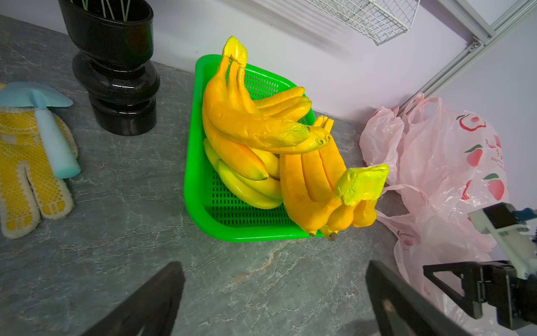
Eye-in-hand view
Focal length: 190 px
Operator: To get to the banana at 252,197, must the blue trowel move right or left in the picture?
Robot: right
Operator: Is the green basket at 224,217 positioned on the right or on the left of the blue trowel, as seen in the image?
Robot: right
